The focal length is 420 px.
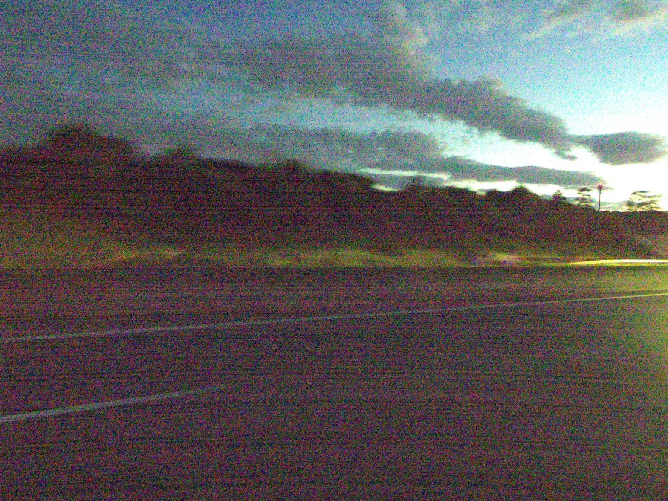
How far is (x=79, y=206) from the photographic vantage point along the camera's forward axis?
3058 cm

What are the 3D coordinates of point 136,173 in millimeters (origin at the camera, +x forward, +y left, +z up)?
(31458, 14395, 5381)

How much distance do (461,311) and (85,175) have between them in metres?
28.7

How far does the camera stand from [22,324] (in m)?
7.83

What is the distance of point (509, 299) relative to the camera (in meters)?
13.0

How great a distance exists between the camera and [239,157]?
39.1 metres

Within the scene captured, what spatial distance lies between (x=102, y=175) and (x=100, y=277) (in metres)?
24.1

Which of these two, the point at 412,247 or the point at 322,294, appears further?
the point at 412,247

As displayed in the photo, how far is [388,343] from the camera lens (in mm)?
6616

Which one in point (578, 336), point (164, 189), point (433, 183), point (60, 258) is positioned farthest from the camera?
point (433, 183)

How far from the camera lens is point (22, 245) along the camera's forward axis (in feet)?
83.5

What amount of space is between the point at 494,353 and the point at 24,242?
28.5m

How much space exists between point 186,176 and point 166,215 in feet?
10.3

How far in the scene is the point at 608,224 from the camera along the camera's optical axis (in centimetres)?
5992

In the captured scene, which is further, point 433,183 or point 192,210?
point 433,183

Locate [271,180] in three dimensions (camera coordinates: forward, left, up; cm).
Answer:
(3665, 534, 579)

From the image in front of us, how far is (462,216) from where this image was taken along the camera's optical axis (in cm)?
4560

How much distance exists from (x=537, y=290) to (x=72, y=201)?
2828cm

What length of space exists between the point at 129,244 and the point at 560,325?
87.9ft

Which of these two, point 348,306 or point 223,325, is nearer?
point 223,325

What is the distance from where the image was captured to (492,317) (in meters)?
9.24

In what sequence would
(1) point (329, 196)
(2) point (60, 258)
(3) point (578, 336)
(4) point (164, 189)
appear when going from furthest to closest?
(1) point (329, 196), (4) point (164, 189), (2) point (60, 258), (3) point (578, 336)

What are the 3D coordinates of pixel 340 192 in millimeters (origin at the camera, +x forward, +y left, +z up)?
(40093, -693, 5288)
